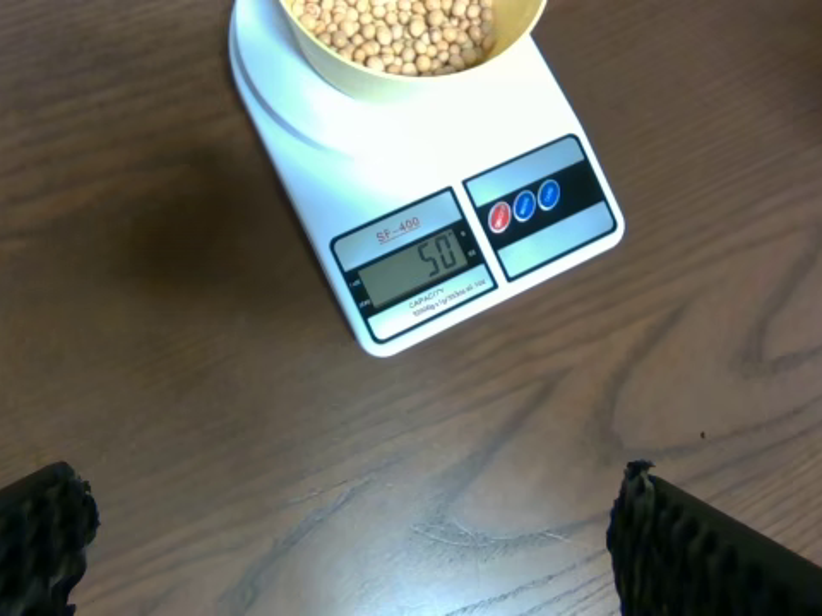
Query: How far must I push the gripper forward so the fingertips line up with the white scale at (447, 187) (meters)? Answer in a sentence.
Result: Counting only the direction the gripper points, the white scale is ahead of the jaw tips by 0.20 m.
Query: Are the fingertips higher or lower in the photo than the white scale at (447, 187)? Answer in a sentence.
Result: The fingertips are lower in the photo.
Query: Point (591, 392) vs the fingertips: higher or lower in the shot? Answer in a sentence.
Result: In the shot, point (591, 392) appears higher than the fingertips.
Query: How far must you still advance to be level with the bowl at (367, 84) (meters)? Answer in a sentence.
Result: The along-axis distance from the fingertips to the bowl works out to 0.17 m.
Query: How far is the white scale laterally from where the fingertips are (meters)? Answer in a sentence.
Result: Measured left/right from the fingertips, the white scale sits 0.04 m to the right.
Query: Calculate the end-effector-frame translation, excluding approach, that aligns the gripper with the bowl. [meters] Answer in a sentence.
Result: In the plane normal to the approach direction, the tool must move to align with the bowl by 0.00 m to the right and 0.05 m up.
